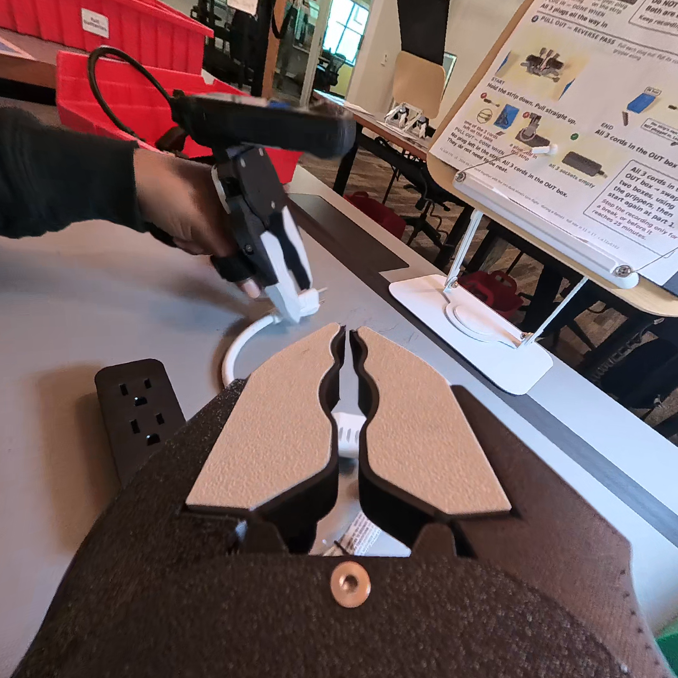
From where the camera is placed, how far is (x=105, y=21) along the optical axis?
667 mm

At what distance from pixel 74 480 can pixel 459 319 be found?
0.424m

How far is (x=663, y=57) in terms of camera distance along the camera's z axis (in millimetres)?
303

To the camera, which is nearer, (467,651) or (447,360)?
(467,651)

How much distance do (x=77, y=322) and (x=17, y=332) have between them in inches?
1.32

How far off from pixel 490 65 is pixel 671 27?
15.7 centimetres

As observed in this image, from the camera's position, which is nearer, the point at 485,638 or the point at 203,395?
the point at 485,638

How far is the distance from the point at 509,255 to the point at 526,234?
11.999ft

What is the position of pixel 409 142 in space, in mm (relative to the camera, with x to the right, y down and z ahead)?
(378, -1026, 1783)

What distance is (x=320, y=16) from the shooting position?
4.879 m

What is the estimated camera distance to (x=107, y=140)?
24.4cm

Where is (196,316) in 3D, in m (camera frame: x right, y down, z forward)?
(-0.129, -0.020, 0.315)

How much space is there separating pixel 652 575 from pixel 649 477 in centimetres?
13.1

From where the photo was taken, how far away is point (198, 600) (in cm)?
4.7

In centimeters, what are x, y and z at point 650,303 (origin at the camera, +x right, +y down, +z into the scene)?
(28.7, -3.2, 29.8)

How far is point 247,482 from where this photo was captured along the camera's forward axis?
68mm

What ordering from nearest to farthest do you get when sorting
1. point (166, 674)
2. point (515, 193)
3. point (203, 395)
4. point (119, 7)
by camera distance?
point (166, 674), point (203, 395), point (515, 193), point (119, 7)

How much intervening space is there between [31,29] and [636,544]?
1.113 metres

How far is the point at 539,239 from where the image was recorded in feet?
1.145

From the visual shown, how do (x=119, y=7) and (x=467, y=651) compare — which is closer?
(x=467, y=651)

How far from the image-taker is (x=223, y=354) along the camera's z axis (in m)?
0.290

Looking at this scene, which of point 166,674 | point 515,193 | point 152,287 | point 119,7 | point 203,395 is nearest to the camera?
point 166,674

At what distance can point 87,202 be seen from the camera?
24.8 centimetres
